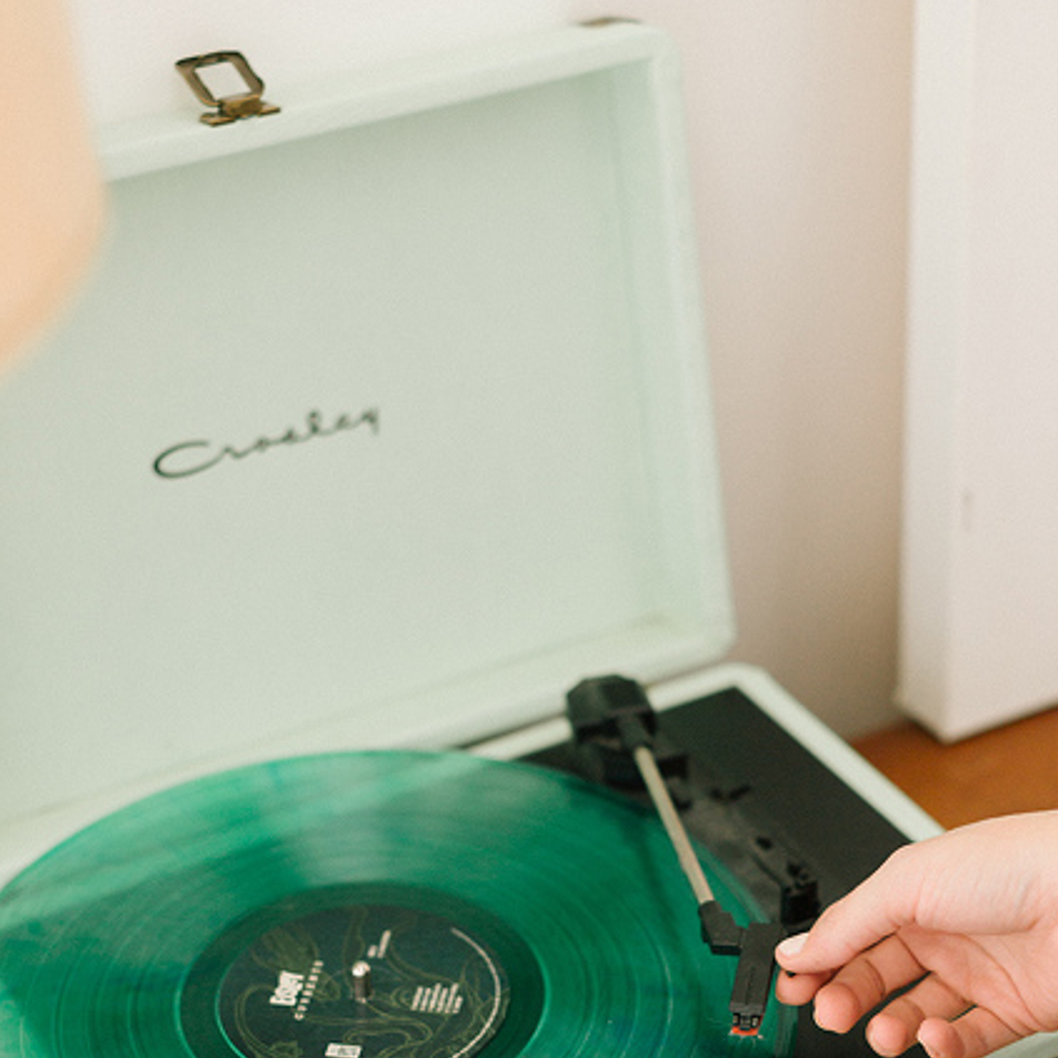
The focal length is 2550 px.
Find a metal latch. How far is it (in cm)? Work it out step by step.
Pixel: (233, 98)
Opposite edges: (178, 58), (271, 116)
Span in the image = sqrt((271 - 178)**2 + (116 - 58)**2) = 110 px
Physical span ~ 3.9 cm
Depth = focal length * physical span / span in the image = 2550 * 3.9 / 110 = 90.4 cm
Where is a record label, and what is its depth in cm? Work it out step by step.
Pixel: (363, 999)
Opposite edges: (218, 1006), (508, 989)
Span in the image = sqrt((508 - 218)**2 + (1006 - 989)**2) = 290 px
Physical span ~ 10.1 cm
Depth = focal length * physical span / span in the image = 2550 * 10.1 / 290 = 88.8 cm
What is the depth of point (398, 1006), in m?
0.886
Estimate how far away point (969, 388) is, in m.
1.058
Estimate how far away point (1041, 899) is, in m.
0.855
